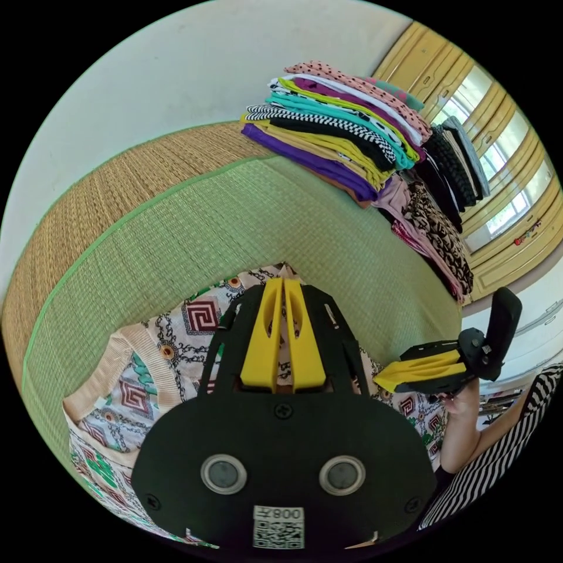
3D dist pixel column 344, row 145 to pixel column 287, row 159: 17.4 cm
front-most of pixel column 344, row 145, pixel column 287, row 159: pixel column 344, row 145
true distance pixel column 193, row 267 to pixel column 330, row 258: 24.7 cm
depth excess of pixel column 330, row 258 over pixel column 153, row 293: 12.0 cm
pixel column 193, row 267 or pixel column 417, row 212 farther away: pixel column 417, row 212
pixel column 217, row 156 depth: 33.2 cm
